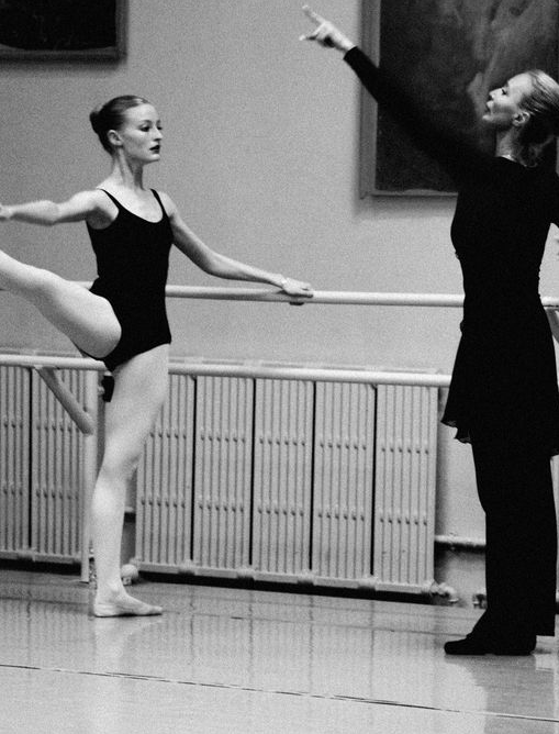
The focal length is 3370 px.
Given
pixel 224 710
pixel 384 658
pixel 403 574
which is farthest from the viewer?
pixel 403 574

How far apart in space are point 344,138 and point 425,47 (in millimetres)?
479

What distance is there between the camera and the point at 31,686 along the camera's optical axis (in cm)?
708

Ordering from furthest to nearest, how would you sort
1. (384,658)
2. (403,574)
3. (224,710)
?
(403,574)
(384,658)
(224,710)

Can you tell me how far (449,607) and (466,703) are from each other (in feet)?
9.77

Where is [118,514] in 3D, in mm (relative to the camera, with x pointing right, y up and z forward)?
(-416, -381, 8677)

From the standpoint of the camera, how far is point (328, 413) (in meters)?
10.5

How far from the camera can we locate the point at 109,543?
8669 millimetres

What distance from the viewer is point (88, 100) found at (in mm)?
11307

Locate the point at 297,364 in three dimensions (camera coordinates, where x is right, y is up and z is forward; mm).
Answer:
(56, 9, 10805)

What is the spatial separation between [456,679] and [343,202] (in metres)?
3.56

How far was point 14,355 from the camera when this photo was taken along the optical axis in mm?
10233

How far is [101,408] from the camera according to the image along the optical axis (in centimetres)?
1140

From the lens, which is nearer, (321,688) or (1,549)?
(321,688)

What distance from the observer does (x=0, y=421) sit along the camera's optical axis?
11.3 metres

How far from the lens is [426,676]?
7467 mm

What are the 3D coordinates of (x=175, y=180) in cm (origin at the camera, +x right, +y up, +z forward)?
(-35, 62, 1114)

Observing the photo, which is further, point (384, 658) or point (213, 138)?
point (213, 138)

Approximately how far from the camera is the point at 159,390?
346 inches

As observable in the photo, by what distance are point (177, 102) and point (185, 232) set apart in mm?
2251

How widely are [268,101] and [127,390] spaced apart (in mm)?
2410

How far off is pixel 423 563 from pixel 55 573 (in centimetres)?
148
